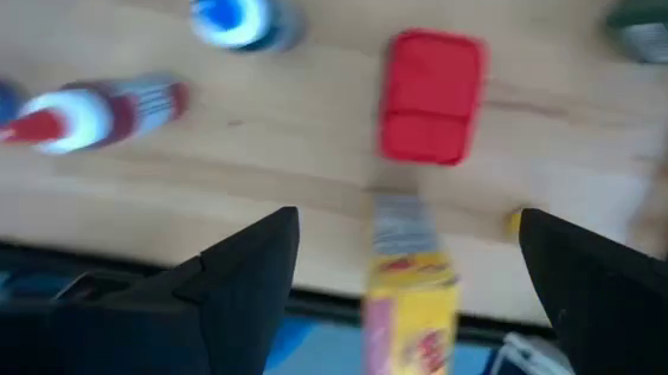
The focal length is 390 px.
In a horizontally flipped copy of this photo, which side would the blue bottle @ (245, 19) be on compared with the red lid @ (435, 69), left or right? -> right
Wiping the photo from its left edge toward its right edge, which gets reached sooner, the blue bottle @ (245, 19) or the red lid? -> the blue bottle
